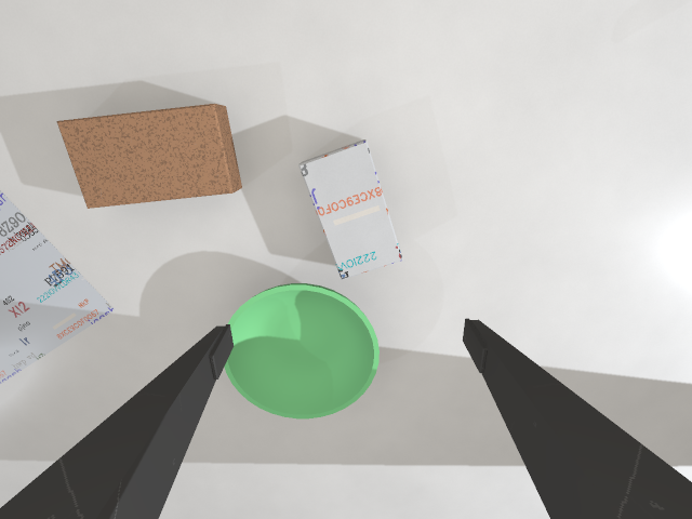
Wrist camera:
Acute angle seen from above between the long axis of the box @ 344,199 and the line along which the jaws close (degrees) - 72 deg
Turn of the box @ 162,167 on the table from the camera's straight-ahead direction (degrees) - 87 deg
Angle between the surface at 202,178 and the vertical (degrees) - 90 deg
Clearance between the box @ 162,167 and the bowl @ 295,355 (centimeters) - 5cm
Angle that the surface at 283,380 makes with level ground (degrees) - 41 deg
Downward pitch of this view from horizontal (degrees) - 70 deg
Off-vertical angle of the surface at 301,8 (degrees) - 90 deg
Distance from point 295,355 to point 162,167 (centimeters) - 13cm
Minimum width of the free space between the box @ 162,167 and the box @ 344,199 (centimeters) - 3cm
